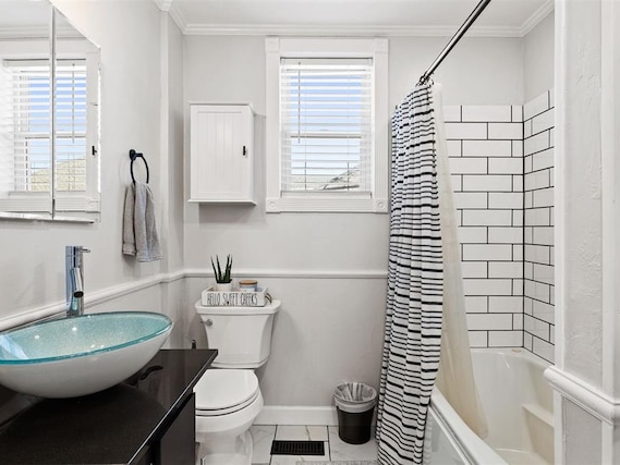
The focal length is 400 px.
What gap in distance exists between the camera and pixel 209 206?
8.27ft

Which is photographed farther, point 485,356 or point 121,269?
point 485,356

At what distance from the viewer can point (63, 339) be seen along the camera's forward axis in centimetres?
113

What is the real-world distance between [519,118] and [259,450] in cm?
249

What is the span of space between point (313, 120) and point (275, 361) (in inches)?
61.6

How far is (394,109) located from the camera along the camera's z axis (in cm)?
250

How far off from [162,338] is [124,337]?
280 mm

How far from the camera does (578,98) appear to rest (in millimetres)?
876

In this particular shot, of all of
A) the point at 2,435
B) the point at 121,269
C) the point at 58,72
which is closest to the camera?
the point at 2,435

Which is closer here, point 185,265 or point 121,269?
point 121,269

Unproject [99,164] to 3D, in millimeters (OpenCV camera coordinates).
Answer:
(-857, -275, 1623)

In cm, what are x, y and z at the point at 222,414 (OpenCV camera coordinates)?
(-36, 75, 165)

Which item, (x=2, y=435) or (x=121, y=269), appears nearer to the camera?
(x=2, y=435)

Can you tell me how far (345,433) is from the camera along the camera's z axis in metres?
2.32

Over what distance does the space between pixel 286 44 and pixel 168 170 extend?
1.08 m

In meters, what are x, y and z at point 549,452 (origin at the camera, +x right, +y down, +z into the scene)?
(1.19, 1.09, 1.97)

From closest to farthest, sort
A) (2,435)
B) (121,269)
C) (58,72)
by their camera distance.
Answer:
(2,435)
(58,72)
(121,269)

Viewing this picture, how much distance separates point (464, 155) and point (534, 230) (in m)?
0.60

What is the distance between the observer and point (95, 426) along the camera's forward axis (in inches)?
32.2

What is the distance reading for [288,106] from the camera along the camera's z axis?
256cm

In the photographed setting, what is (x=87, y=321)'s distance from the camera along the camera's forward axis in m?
1.18

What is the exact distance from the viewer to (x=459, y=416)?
1751 mm

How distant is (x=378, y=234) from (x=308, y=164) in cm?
63
